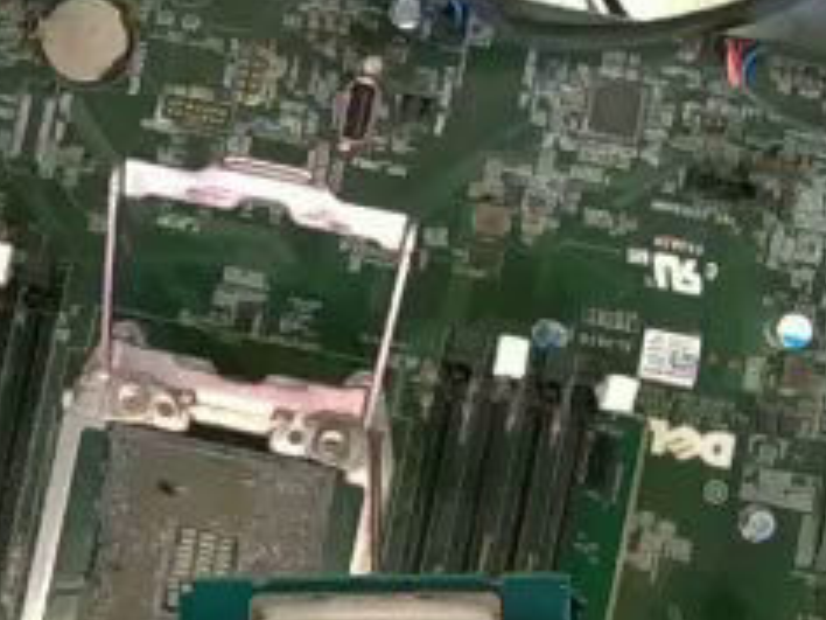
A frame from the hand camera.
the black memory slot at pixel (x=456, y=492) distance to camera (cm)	31.1
